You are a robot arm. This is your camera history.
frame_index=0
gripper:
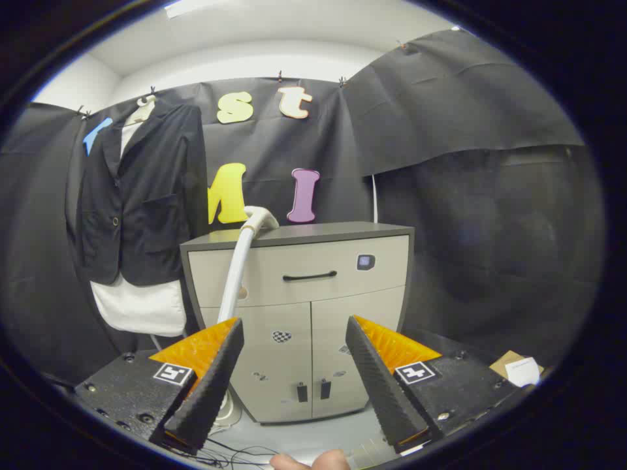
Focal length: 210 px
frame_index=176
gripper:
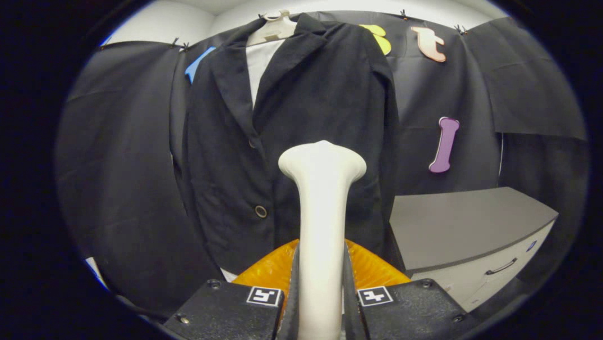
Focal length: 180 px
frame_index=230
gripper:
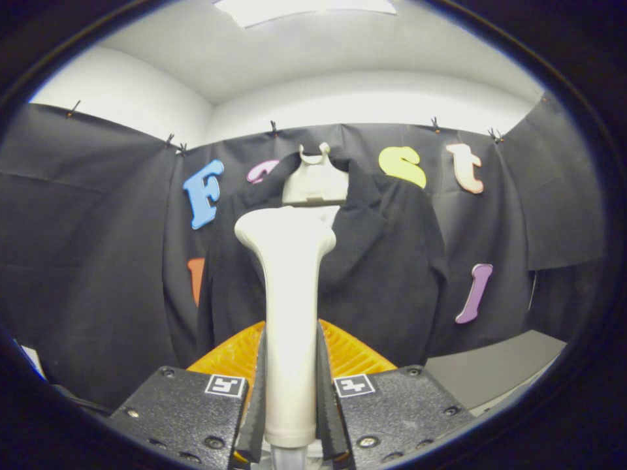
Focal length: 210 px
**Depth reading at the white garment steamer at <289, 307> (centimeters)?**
11.7

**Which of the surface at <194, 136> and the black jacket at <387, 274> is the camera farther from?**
surface at <194, 136>

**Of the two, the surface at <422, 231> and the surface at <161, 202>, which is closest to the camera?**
surface at <422, 231>

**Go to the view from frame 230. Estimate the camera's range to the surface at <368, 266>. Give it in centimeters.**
29.8

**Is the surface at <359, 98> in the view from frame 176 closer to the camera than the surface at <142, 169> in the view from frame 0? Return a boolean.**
True

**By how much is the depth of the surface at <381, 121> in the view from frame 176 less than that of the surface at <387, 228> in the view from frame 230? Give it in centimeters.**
4.9

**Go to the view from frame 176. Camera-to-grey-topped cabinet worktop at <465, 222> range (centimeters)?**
22.8

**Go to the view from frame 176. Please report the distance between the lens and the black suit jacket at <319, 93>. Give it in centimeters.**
26.3

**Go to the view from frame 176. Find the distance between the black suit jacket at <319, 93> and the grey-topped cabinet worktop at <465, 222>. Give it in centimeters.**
39.4

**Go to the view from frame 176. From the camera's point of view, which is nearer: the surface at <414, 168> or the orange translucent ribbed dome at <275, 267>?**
orange translucent ribbed dome at <275, 267>

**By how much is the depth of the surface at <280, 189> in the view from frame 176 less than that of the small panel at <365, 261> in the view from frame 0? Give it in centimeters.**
17.9

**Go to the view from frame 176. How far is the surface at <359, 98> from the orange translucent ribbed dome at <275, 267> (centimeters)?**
27.9

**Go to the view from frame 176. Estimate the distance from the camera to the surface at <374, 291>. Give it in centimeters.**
5.9

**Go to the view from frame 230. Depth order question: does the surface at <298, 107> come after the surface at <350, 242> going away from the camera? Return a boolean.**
True

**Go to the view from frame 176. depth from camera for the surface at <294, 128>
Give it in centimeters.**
27.1

